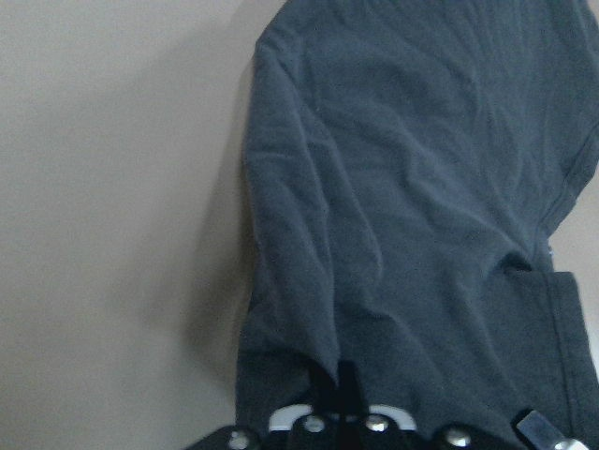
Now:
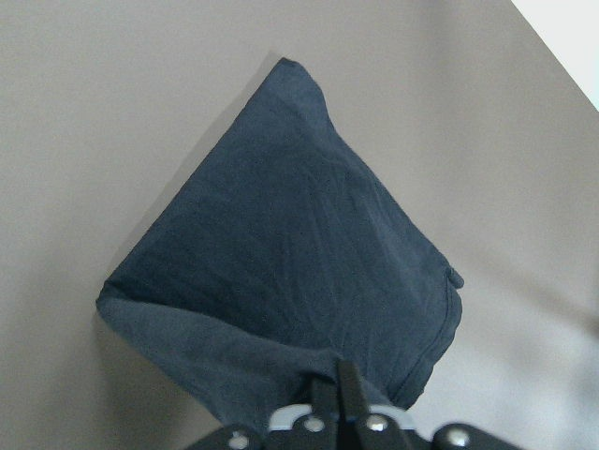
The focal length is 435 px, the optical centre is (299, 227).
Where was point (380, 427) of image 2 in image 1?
on the gripper
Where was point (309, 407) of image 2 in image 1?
on the gripper
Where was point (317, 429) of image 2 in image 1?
on the gripper
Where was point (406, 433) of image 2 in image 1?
on the gripper
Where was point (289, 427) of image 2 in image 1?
on the gripper
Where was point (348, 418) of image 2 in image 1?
on the gripper
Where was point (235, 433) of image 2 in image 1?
on the gripper
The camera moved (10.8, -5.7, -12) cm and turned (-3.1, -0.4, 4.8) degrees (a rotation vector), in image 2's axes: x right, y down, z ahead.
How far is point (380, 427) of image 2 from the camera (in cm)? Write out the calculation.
Same point in image 1: it moves with the camera, so can't triangulate
Estimated depth ≈ 11.0 cm
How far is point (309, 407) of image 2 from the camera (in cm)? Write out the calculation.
Same point in image 1: it moves with the camera, so can't triangulate
Estimated depth ≈ 12.4 cm
